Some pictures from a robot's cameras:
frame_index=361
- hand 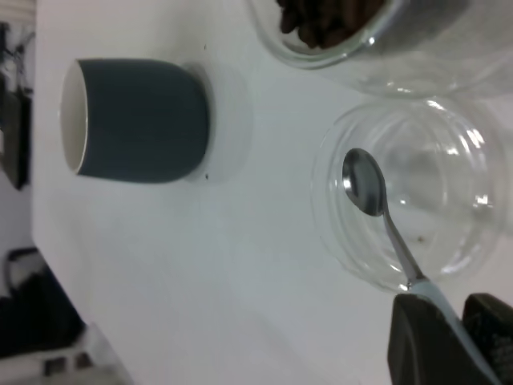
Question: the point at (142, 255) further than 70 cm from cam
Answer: no

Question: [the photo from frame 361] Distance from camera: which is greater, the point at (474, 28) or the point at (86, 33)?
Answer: the point at (86, 33)

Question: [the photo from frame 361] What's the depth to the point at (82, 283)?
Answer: about 66.3 cm

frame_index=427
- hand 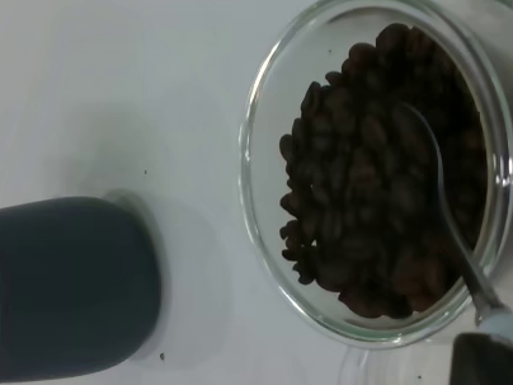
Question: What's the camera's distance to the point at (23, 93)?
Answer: about 50.5 cm

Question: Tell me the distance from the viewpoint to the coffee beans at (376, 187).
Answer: about 19.4 cm

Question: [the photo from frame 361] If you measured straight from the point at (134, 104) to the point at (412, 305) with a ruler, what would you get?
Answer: about 24.8 cm

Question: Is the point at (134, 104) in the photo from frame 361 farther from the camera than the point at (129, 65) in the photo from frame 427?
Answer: no

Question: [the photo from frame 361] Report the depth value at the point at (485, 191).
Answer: about 18.6 cm

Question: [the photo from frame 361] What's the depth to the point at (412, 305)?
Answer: about 11.6 cm

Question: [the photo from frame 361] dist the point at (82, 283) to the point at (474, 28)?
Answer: about 60.0 cm

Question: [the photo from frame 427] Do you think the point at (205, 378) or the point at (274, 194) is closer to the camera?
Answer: the point at (274, 194)

